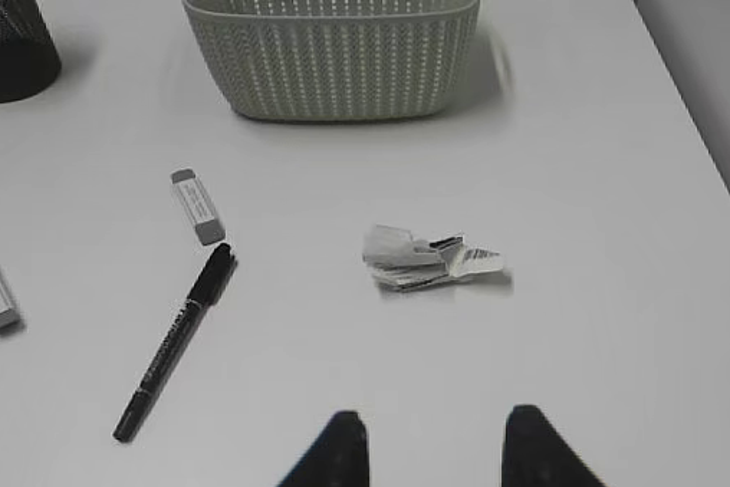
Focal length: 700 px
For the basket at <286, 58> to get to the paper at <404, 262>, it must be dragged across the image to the right.
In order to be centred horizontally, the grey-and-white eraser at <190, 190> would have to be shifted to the right.
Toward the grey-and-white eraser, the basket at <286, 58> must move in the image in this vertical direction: down.
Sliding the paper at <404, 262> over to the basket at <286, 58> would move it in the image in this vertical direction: up.
